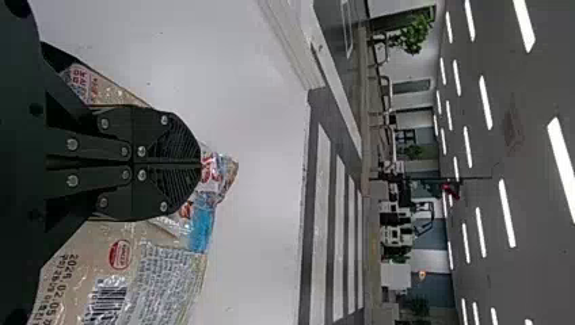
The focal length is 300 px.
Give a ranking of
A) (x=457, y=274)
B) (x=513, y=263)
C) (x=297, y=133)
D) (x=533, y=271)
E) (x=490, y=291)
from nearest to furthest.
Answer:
(x=297, y=133) < (x=533, y=271) < (x=513, y=263) < (x=490, y=291) < (x=457, y=274)

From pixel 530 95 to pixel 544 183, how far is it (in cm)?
126.9

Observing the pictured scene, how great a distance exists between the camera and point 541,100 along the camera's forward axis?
389.0 centimetres

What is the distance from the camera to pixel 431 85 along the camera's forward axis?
12.901 metres

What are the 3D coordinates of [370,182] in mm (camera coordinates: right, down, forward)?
(1753, 467, 6567)

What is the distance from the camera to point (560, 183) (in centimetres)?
355.7

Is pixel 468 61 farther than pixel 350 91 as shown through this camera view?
Yes

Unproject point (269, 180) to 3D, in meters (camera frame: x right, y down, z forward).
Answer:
(-0.035, 0.030, 0.452)

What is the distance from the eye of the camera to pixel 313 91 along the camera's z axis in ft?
11.303

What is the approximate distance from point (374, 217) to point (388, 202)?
1.815 metres

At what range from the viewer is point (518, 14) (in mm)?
4404

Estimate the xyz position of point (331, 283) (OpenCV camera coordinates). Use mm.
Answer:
(484, 1509, 3610)

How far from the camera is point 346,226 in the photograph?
465.3 cm

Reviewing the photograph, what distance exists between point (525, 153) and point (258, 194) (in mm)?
5489

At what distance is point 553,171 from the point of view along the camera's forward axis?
3684 millimetres

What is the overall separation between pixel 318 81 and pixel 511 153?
18.929ft

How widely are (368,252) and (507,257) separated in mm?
2639

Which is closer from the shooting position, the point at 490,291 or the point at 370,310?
the point at 370,310

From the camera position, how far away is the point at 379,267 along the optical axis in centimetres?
678.5

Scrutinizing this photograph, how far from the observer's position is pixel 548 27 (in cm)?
364.2

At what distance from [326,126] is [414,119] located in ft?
39.924

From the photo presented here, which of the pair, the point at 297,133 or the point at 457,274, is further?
the point at 457,274

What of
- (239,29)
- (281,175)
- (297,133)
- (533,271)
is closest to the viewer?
(239,29)
